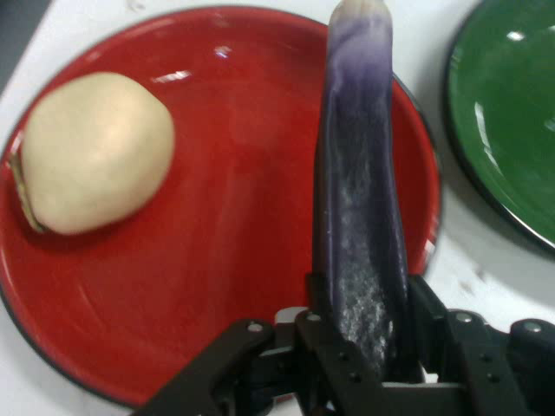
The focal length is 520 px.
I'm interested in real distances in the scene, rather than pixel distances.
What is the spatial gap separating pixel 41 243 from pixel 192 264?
8.5 cm

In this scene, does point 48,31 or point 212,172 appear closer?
point 212,172

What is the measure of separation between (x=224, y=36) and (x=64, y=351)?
208mm

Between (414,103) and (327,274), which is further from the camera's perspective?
(414,103)

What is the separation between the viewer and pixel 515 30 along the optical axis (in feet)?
1.11

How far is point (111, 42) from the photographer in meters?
0.32

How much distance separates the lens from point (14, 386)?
0.28 metres

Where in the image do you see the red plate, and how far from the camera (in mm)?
(217, 260), 299 mm

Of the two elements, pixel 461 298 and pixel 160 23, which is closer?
pixel 461 298

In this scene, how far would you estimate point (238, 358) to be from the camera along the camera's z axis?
0.12 m

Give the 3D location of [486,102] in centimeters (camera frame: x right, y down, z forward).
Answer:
(12.9, -6.5, 32.6)

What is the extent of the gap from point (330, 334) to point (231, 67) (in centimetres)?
25.1

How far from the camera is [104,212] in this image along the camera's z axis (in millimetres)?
277

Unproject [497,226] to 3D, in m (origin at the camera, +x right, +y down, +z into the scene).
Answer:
(0.126, 0.011, 0.304)

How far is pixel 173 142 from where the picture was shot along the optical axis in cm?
29.8

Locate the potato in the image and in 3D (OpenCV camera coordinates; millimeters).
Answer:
[94,163], at (-90, -22, 260)

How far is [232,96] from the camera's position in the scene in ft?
1.10

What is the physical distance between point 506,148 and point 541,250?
0.208ft

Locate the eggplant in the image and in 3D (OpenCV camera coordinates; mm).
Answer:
(358,199), at (29, -3, 187)

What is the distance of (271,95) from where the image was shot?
335mm
